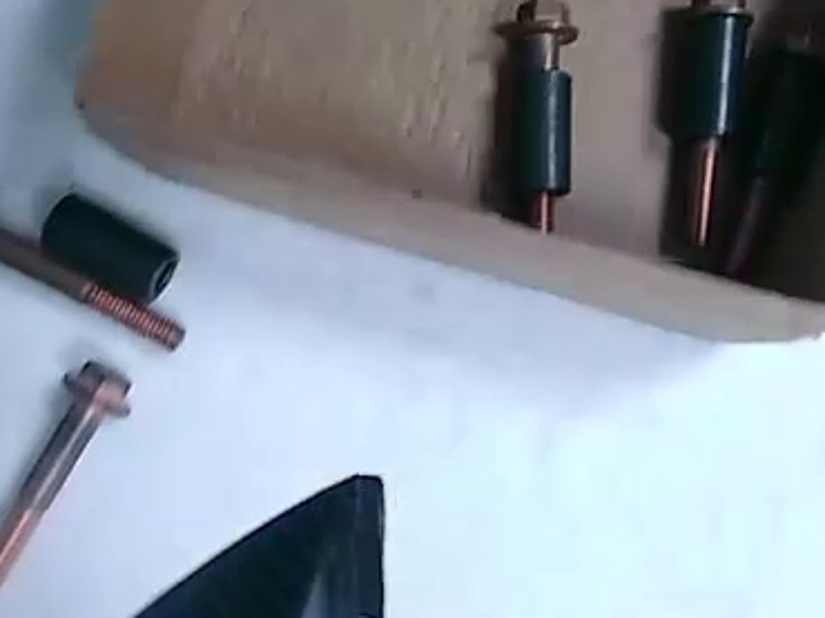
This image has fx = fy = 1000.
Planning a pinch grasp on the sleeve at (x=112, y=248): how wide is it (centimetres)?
1.9cm
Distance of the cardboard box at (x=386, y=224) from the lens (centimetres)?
26.4cm
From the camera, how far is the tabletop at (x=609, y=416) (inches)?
11.8in
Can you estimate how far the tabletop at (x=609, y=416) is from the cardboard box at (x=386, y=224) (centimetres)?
9.0cm
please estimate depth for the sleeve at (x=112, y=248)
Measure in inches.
10.9in
